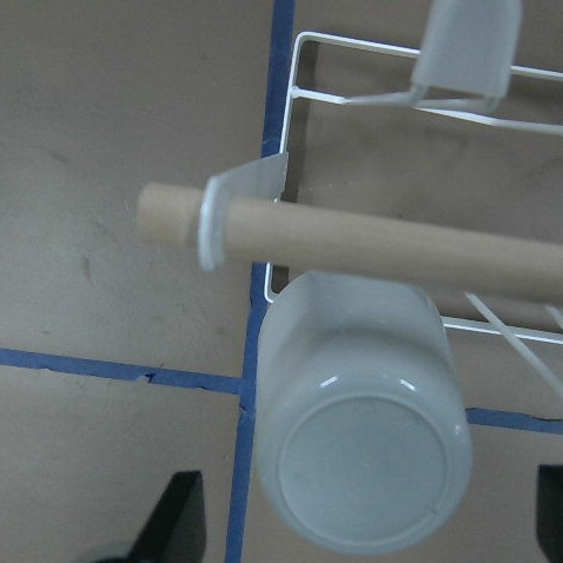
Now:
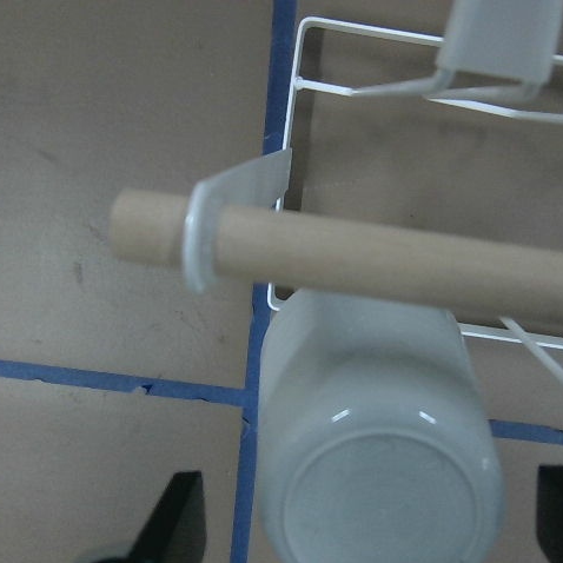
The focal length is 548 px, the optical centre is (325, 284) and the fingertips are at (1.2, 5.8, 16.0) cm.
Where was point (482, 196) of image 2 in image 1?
[465, 197]
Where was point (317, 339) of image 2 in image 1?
[310, 320]
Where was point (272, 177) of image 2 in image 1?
[271, 178]
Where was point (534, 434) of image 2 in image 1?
[513, 421]
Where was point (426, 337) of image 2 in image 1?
[407, 318]
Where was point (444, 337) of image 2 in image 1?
[423, 319]
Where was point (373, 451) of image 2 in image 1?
[358, 412]
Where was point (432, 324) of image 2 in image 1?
[412, 306]
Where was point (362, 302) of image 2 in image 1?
[348, 285]
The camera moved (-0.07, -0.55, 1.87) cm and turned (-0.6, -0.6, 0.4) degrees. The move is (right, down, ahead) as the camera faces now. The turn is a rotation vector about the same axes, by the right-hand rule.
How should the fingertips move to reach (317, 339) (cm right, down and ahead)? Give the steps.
Same point in image 1: (310, 320)
Lens distortion: small
Without the rotation = (310, 320) rotated by (0.6, 0.6, -0.4) degrees = (316, 314)
Parallax in y = 314 - 339 = -25 px
Pixels from centre = 314 - 284 = 30 px
Depth = (focal length * move down - pixels from centre * move ahead) / parallax = (548 * (-0.55) - 30 * 1.87) / (-25) = (-301.4 - 56.1) / (-25) = -357.5 / (-25) = 14.3 cm
Right of the camera = (x - centre x) * depth / focal length = (317 - 325) * 14.3 / 548 = -0.2 cm
Down from the camera = (y - centre y) * depth / focal length = (339 - 284) * 14.3 / 548 = 1.4 cm
From the fingertips = (right, down, depth) - fingertips = (-0.2, 1.4, 14.3) - (1.2, 5.8, 16.0) = (-1.4, -4.4, -1.7) cm
Is that point where the fingertips would close? no
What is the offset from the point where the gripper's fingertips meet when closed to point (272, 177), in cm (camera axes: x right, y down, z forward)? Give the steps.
Same point in image 1: (271, 178)
Lens distortion: small
Without the rotation = (271, 178) rotated by (0.6, 0.6, -0.4) degrees = (276, 173)
Parallax in x = 276 - 272 = 4 px, too small to triangulate
Estimated depth ≈ 23.1 cm
Right of the camera = (x - centre x) * depth / focal length = (272 - 325) * 23.1 / 548 = -2.2 cm
Down from the camera = (y - centre y) * depth / focal length = (177 - 284) * 23.1 / 548 = -4.5 cm
From the fingertips = (right, down, depth) - fingertips = (-2.2, -4.5, 23.1) - (1.2, 5.8, 16.0) = (-3.4, -10.3, 7.1) cm
Is that point where the fingertips would close? no
